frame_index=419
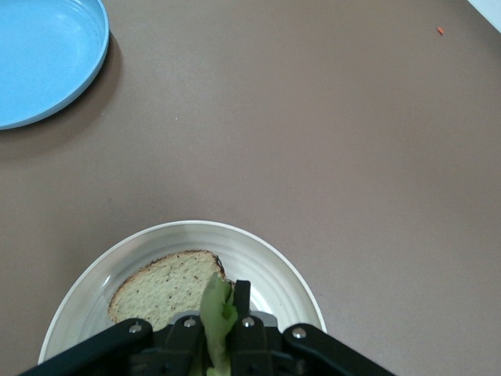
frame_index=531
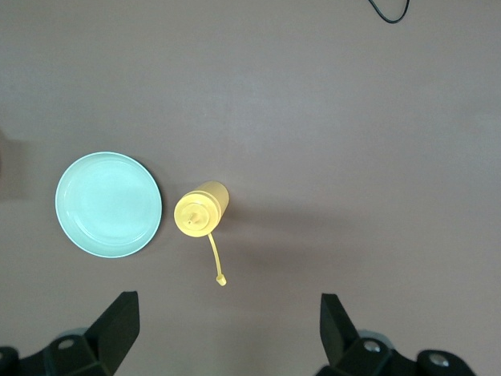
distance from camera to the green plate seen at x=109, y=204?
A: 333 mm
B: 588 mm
B
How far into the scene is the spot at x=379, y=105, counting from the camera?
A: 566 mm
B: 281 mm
A
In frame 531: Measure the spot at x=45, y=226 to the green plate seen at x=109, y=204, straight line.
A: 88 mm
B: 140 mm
B
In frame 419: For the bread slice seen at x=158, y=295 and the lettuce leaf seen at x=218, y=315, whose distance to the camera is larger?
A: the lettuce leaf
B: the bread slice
B
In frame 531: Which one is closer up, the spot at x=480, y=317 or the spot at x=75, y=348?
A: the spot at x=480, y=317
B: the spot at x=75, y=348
B
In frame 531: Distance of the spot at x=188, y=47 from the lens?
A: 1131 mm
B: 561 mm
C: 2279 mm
B
